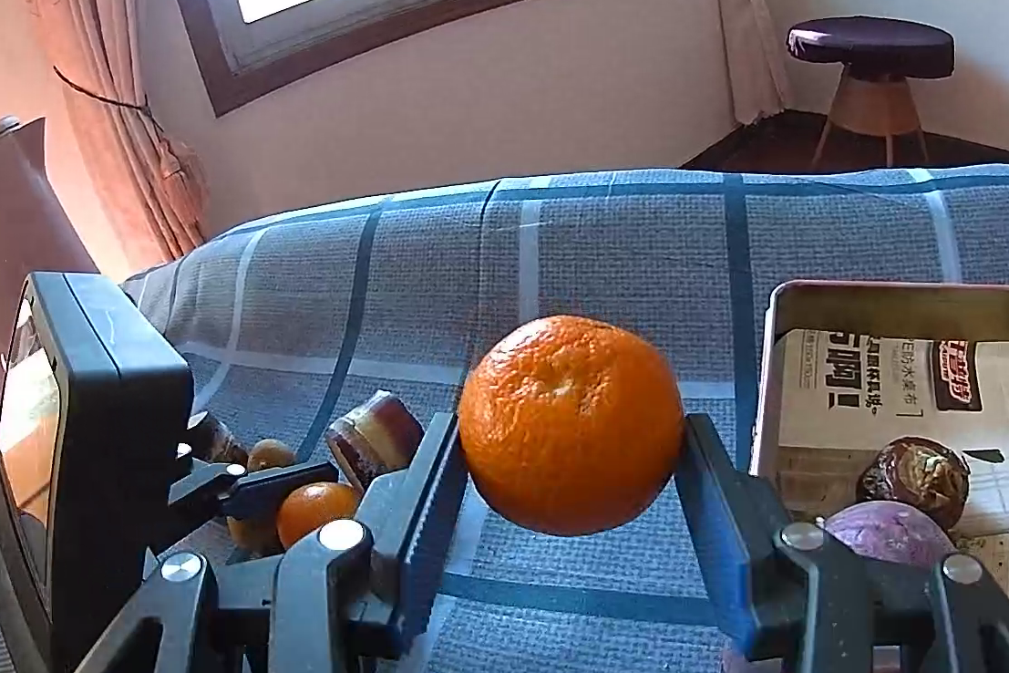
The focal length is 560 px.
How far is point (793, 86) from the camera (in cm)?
221.8
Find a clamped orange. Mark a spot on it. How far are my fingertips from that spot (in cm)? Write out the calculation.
Where the fingertips would meet: pixel (570, 437), depth ≈ 12.9 cm
Clamped orange: pixel (572, 423), depth ≈ 9.9 cm
Forward = object depth - fingertip depth = 9.9 - 12.9 = -3.0 cm
Right of the fingertips ≈ 0.0 cm
Down from the fingertips ≈ -1.1 cm
Total distance = √(forward² + right² + down²) = √((-3.0)² + 0.0² + (-1.1)²) = 3.2 cm
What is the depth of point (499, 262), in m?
0.29
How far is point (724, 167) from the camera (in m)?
2.08
